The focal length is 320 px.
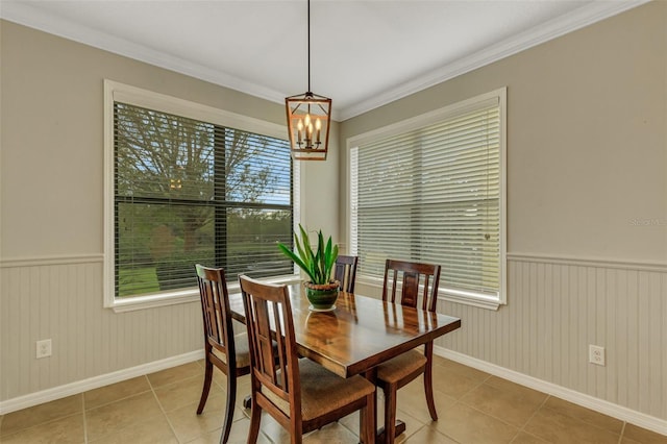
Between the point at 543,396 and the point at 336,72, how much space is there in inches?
127

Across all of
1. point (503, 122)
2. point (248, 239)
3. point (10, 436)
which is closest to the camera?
point (10, 436)

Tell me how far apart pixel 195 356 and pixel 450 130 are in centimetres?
322

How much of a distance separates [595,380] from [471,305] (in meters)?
0.94

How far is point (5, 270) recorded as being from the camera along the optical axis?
2.17 m

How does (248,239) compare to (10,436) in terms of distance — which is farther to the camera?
(248,239)

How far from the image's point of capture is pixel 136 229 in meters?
2.73

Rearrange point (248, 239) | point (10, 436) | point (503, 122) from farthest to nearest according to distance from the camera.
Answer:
point (248, 239)
point (503, 122)
point (10, 436)

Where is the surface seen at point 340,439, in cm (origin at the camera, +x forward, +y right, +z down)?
(187, 4, 127)

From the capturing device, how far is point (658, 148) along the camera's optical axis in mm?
1976

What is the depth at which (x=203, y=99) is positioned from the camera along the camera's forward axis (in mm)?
3072

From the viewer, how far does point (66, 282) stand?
7.81 feet

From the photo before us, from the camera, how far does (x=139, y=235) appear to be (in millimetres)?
2746

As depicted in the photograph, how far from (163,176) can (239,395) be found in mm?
1933

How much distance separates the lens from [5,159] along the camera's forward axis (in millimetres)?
2168

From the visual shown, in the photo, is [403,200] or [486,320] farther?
[403,200]

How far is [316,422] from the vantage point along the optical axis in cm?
139

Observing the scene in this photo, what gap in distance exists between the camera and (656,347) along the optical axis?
1988 millimetres

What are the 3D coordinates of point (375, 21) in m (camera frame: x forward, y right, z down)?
(2.34, 0.31, -1.47)

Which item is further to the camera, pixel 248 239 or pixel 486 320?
pixel 248 239

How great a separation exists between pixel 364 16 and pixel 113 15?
5.81ft

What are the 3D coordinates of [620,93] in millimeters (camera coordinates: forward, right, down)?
(2111, 1893, -849)

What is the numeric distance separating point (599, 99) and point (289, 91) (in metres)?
2.73
